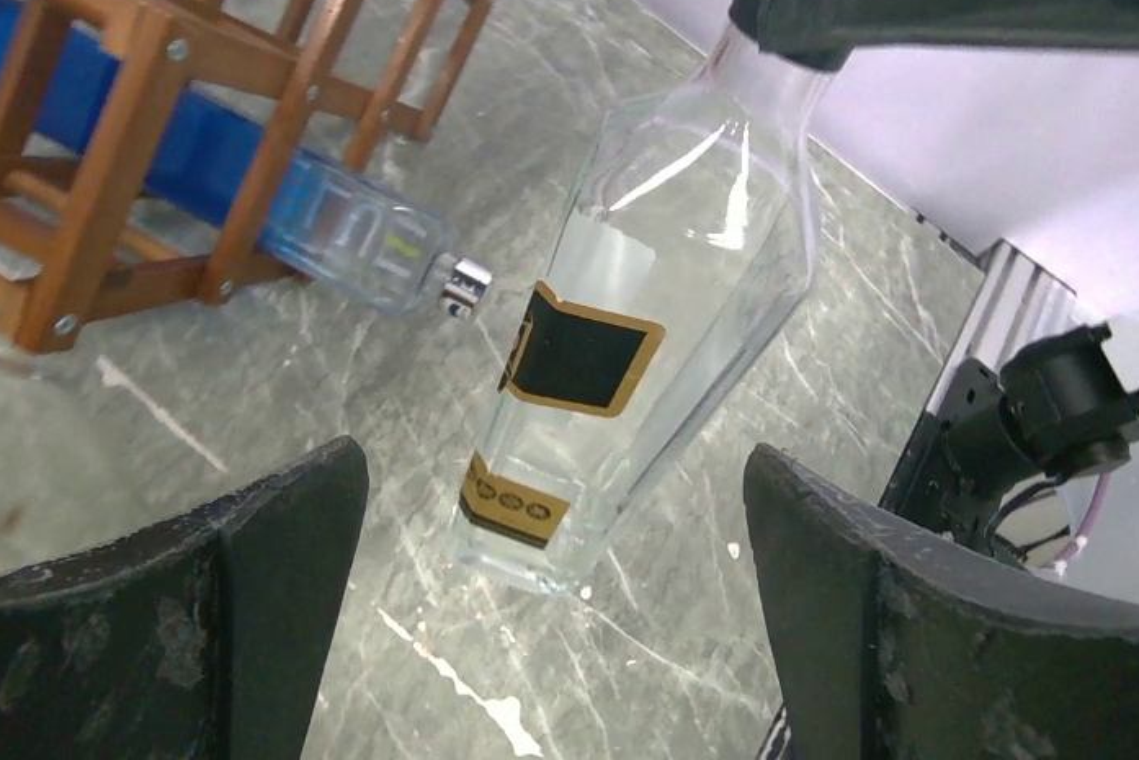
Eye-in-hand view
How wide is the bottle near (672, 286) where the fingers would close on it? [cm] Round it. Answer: Around 6 cm.
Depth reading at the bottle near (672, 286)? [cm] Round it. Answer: Around 18 cm.
